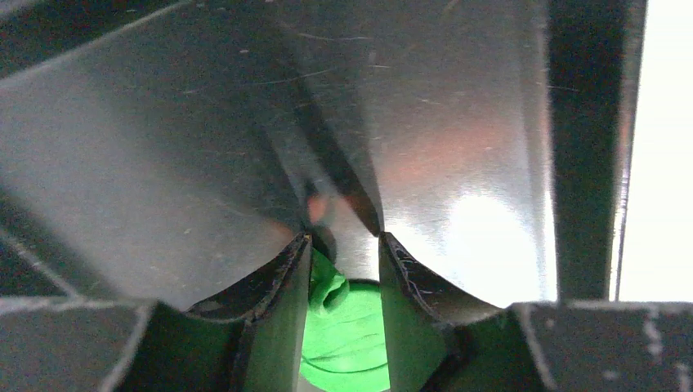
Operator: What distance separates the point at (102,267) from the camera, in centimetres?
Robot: Around 14.9 centimetres
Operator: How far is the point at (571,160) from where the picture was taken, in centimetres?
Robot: Around 14.5 centimetres
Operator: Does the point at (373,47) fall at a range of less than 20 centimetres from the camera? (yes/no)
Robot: Yes
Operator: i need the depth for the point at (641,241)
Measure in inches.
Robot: Around 6.9 inches
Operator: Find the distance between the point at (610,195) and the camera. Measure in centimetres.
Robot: Around 15.2 centimetres
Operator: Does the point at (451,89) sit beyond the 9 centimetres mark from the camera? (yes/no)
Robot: Yes
